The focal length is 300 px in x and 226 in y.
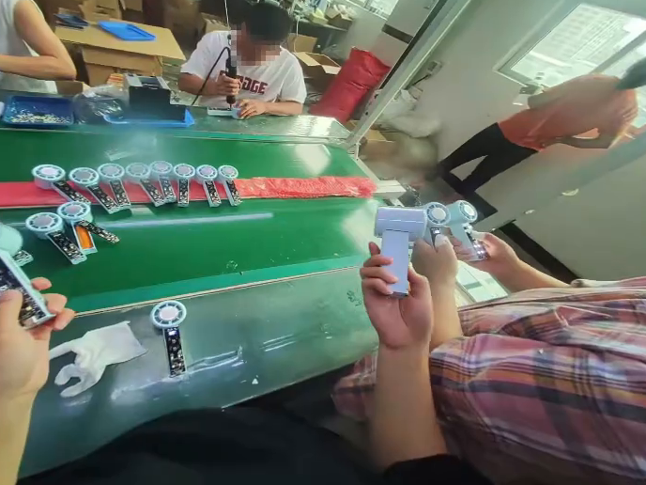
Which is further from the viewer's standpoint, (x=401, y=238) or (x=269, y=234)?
(x=269, y=234)

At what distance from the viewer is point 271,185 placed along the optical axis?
2.943 feet

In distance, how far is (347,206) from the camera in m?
1.00

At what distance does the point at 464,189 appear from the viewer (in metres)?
2.66

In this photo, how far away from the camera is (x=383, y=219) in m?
0.39

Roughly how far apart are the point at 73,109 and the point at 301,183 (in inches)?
31.44

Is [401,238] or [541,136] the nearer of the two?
[401,238]

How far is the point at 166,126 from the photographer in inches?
36.09

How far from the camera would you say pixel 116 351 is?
496 mm

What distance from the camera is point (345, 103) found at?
270.5 centimetres

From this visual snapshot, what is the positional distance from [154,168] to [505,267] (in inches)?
33.40

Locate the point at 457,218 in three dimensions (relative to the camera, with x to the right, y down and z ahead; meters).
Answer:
(0.259, -0.067, 0.619)

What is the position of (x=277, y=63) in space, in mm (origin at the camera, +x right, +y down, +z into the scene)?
(-175, -939, 1046)

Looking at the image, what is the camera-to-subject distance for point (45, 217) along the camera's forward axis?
1.838 feet

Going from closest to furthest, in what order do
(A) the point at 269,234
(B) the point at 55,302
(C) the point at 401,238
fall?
(B) the point at 55,302, (C) the point at 401,238, (A) the point at 269,234

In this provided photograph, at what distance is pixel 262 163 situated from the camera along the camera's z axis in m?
1.76

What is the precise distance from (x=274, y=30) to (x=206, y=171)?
2.234 ft

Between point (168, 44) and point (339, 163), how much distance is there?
2.14 metres

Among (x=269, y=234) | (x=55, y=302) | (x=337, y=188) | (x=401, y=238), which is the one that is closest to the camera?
(x=55, y=302)

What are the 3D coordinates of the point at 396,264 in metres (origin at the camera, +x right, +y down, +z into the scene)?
(0.082, 0.030, 0.359)

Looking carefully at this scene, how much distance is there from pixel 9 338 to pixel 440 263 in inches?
21.27

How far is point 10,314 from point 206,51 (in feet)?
4.22

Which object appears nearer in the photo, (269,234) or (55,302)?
(55,302)
